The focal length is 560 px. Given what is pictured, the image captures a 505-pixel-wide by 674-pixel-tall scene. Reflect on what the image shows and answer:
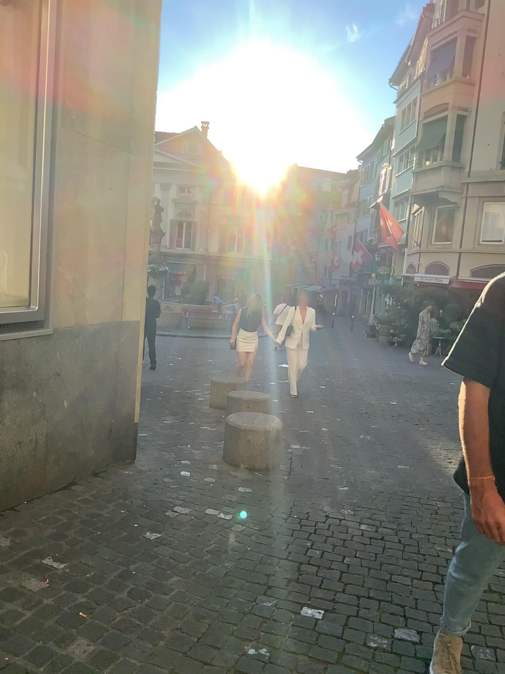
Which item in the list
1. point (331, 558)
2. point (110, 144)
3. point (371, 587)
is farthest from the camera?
point (110, 144)

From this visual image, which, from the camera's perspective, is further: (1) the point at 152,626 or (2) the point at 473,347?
(1) the point at 152,626

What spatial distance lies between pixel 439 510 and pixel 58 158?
3361 mm

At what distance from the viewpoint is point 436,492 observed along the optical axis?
13.9 feet

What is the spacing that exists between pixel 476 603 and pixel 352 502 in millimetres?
1501

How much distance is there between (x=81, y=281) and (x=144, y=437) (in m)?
1.73

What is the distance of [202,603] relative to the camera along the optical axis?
246cm

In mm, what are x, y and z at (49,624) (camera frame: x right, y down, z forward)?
(-779, 1137, 2166)

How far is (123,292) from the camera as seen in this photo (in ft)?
13.6

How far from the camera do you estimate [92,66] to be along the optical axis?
11.4ft

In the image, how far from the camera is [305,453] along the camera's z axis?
4.97 metres

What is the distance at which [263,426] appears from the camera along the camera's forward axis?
4.61m

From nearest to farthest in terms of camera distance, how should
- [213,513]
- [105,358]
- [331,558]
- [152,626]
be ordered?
[152,626]
[331,558]
[213,513]
[105,358]

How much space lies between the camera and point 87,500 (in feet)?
11.1

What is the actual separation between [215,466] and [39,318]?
1.81 m

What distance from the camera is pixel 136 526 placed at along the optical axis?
3.12 metres

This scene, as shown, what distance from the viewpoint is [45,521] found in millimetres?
3029

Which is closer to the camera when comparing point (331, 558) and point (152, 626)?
point (152, 626)

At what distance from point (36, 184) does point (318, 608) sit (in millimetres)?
2730

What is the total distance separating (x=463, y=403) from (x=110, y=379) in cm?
291

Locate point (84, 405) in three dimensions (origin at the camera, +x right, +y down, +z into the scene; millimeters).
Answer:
(-1135, 514, 3801)

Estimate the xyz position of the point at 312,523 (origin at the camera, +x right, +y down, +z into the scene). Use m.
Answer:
(0.38, 1.21, 3.48)
